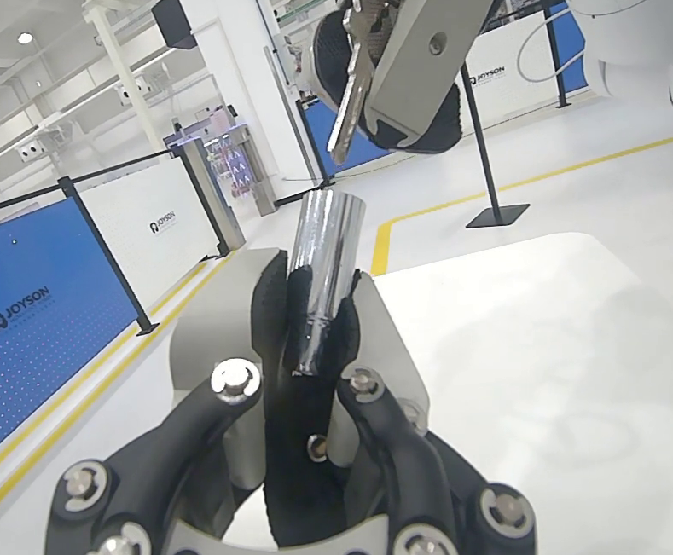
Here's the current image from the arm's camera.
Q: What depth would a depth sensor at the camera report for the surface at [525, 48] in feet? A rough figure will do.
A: Around 15 feet
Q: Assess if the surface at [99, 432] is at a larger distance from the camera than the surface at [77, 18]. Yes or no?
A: No
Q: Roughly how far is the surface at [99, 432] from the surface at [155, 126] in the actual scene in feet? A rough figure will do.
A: Around 16 feet
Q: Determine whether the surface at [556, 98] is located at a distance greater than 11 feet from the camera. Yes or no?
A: Yes
